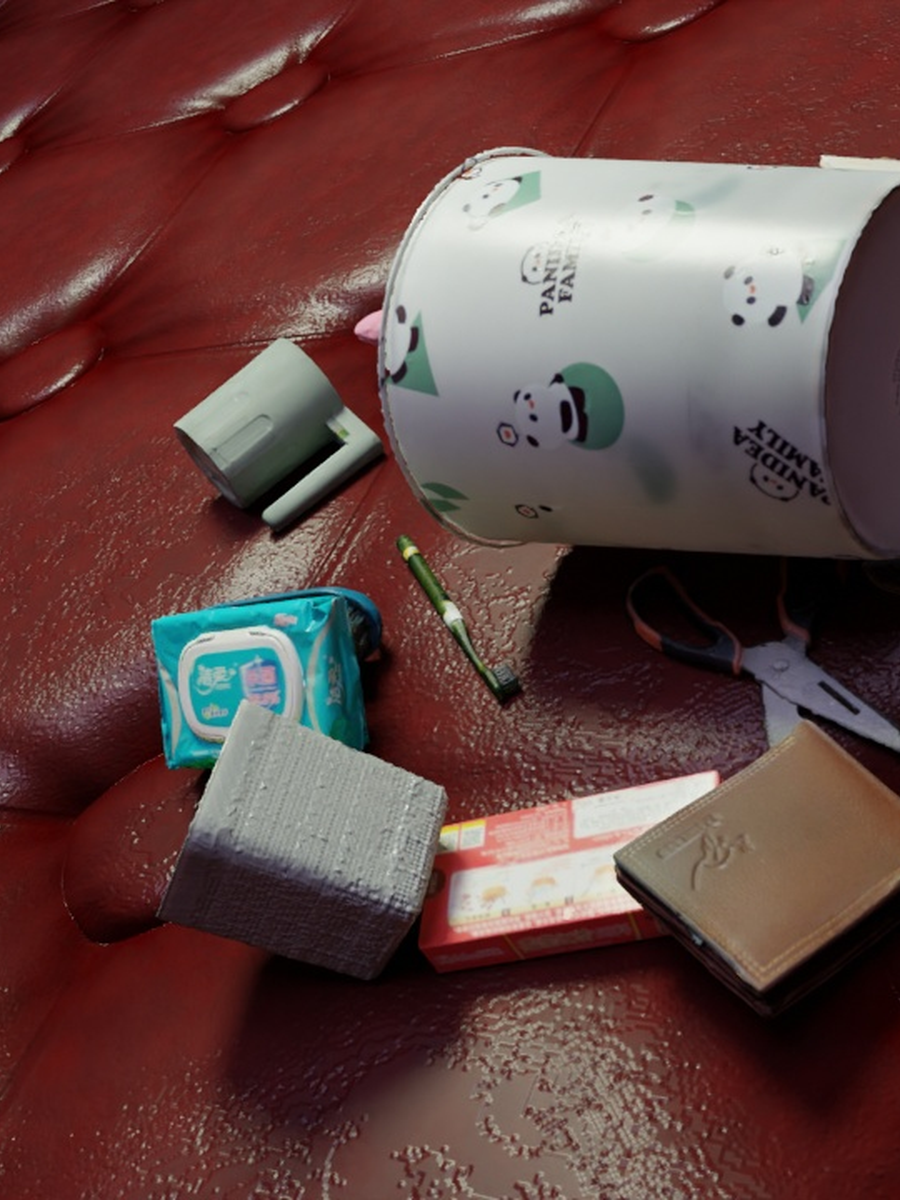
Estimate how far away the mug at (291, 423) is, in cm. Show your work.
Edges: (216, 489), (337, 390)
Physical size ≈ 11.4 cm
Size in pixels = √((337 - 216)² + (489 - 390)²) = 156 px
Focal length ≈ 1530 px
Depth = focal length × physical size / size in pixels = 1530 × 11.4 / 156 = 111.8 cm
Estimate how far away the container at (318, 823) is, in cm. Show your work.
Edges: (196, 806), (425, 895)
Physical size ≈ 12.0 cm
Size in pixels = √((425 - 196)² + (895 - 806)²) = 246 px
Depth = focal length × physical size / size in pixels = 1530 × 12.0 / 246 = 74.6 cm
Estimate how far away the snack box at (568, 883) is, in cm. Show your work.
Edges: (439, 841), (719, 783)
Physical size ≈ 13.8 cm
Size in pixels = √((719 - 439)² + (841 - 783)²) = 286 px
Depth = focal length × physical size / size in pixels = 1530 × 13.8 / 286 = 73.8 cm
